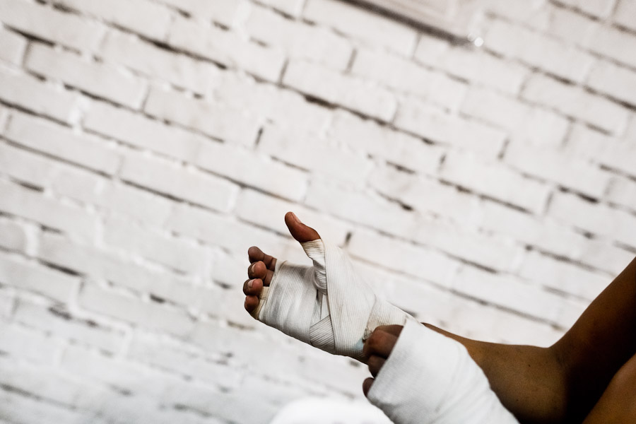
Operator: Am I right that the white hand wrap seen at [324, 303] is wider than 5 centimeters?
Robot: Yes
Operator: depth from camera for the white hand wrap seen at [324, 303]
(Unit: centimetres)
Robot: 51.5 centimeters
